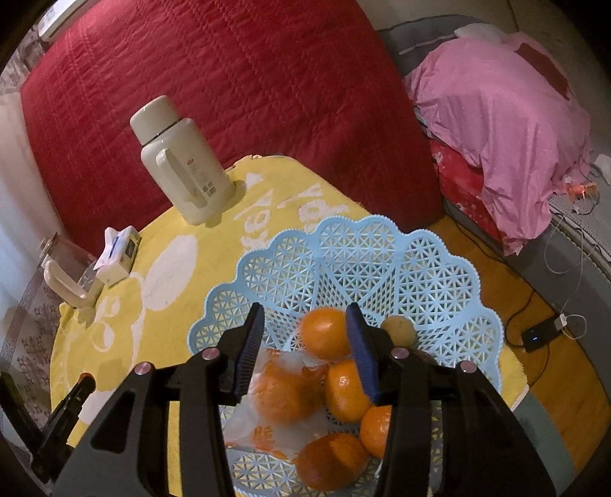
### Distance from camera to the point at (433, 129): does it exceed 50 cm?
yes

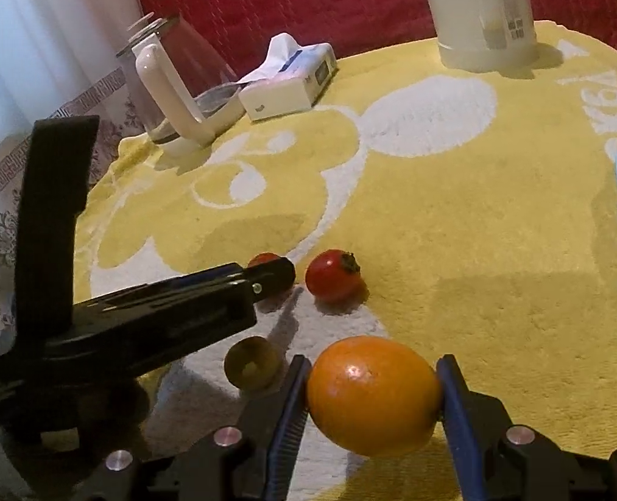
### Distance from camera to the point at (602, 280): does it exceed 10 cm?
yes

